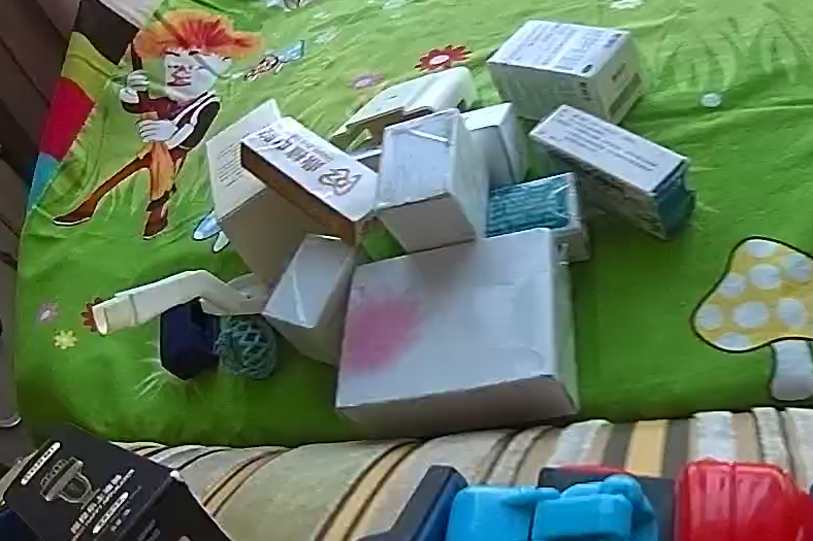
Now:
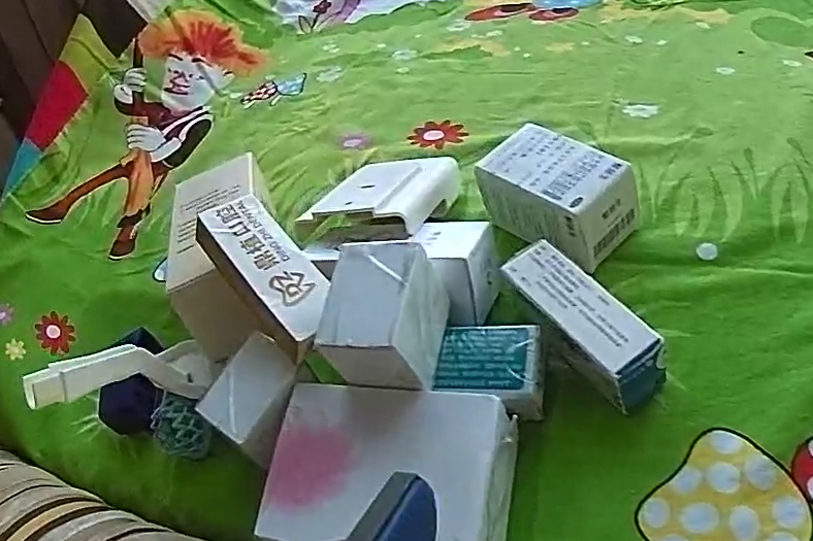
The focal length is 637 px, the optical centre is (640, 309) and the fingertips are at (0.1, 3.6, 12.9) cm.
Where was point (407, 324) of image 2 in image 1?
[458, 179]
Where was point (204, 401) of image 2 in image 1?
[268, 308]
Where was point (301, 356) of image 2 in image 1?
[359, 238]
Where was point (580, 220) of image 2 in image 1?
[593, 83]
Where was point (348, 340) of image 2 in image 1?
[406, 198]
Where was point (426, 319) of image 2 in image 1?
[472, 180]
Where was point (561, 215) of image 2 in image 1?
[576, 83]
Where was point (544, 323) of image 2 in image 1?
[578, 170]
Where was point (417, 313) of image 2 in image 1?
[464, 172]
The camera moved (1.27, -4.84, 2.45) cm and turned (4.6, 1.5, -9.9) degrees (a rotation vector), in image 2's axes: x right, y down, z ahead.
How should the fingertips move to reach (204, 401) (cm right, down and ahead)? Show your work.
Same point in image 1: (268, 308)
Lens distortion: too large to triangulate
Depth by eye: about 21.1 cm
Right of the camera: about -17.6 cm
Down from the camera: about 3.7 cm
Offset = (right, down, depth) - fingertips = (-17.6, 3.7, 21.1) - (0.1, 3.6, 12.9) = (-17.7, 0.1, 8.2) cm
Between the fingers? no
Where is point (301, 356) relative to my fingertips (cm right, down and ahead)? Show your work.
Same point in image 1: (359, 238)
Lens distortion: too large to triangulate
Depth by eye: about 22.0 cm
Right of the camera: about -13.1 cm
Down from the camera: about 1.8 cm
Offset = (right, down, depth) - fingertips = (-13.1, 1.8, 22.0) - (0.1, 3.6, 12.9) = (-13.2, -1.8, 9.1) cm
Between the fingers? no
